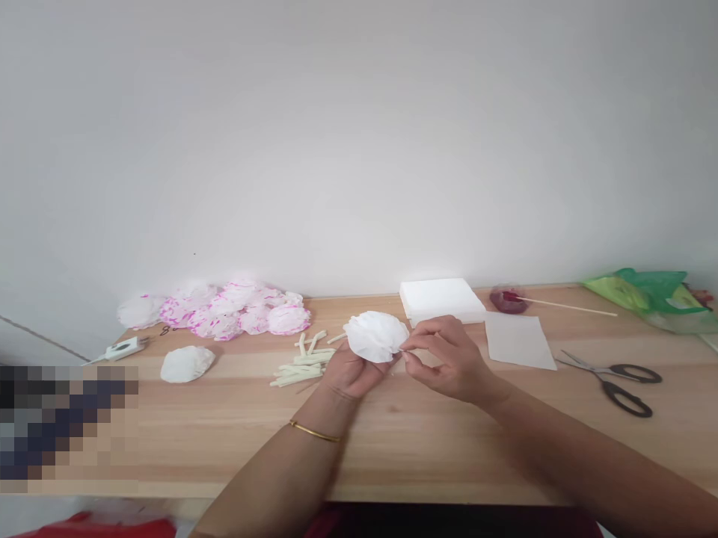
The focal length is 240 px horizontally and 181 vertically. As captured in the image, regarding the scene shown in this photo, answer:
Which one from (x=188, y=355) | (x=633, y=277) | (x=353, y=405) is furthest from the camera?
(x=633, y=277)

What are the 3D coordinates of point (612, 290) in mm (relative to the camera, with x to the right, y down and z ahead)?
(496, 55, 488)

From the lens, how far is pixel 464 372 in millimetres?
260

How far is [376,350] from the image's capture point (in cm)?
31.2

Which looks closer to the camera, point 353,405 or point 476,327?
point 353,405

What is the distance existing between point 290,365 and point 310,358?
3.7 centimetres

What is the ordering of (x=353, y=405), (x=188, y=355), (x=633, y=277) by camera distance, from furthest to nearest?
1. (x=633, y=277)
2. (x=188, y=355)
3. (x=353, y=405)

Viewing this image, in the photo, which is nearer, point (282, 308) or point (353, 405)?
point (353, 405)

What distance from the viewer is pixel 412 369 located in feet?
0.90

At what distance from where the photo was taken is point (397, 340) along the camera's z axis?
0.998ft

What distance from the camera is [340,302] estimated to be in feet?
1.76

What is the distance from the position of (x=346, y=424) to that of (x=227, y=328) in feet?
1.04

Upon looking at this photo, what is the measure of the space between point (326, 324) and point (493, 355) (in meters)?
0.30

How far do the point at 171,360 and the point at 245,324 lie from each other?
13.7 centimetres

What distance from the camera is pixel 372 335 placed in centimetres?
31.1

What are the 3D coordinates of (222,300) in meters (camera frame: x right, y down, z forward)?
(-0.275, 0.082, 0.465)

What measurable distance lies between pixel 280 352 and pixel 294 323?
0.07 metres

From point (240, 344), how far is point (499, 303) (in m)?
0.53

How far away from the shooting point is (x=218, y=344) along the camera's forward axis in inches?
18.70

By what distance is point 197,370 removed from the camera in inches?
16.31

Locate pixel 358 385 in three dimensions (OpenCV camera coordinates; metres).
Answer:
(-0.001, 0.209, 0.322)

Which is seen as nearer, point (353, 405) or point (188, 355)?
point (353, 405)

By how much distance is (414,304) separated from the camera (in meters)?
0.48
